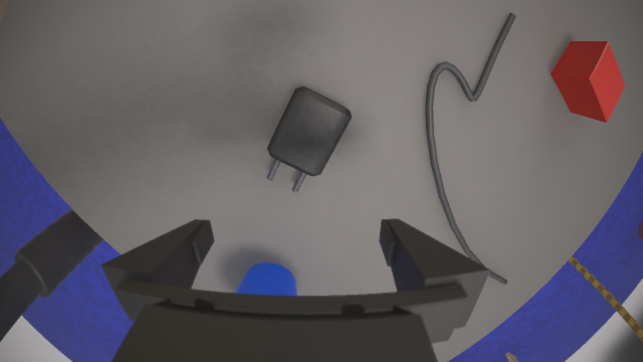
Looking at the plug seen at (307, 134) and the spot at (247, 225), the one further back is the spot at (247, 225).
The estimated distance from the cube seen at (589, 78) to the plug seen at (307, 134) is 21.1 cm.
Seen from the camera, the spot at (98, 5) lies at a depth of 13.7 cm.
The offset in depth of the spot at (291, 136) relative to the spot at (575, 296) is -129.9 cm.
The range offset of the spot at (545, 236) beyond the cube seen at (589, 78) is 10.2 cm.
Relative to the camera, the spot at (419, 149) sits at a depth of 18.7 cm.
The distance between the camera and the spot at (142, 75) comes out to 16.3 cm.
